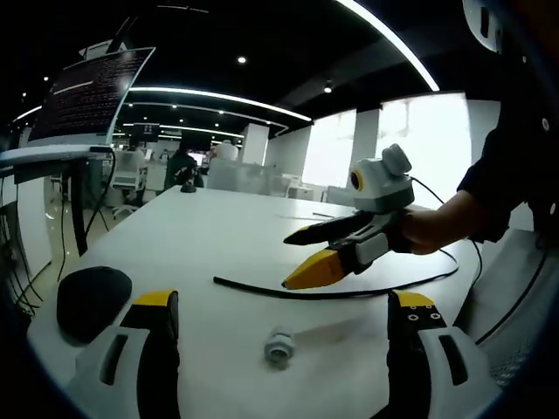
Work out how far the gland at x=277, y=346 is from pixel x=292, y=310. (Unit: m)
0.07 meters
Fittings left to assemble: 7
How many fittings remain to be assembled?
7 fittings
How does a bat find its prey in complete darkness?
Many bats use echolocation, emitting high-pitched calls and listening for the returning echoes.
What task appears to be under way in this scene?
Handling small parts on a table with hand-held grippers
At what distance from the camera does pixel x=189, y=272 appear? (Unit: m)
0.21 meters
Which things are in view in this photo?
White table, black cable, small grey fitting, dark rounded object, grippers, person's arm, monitor, chair, windows, ceiling lights
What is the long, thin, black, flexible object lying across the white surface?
A black cable or tube
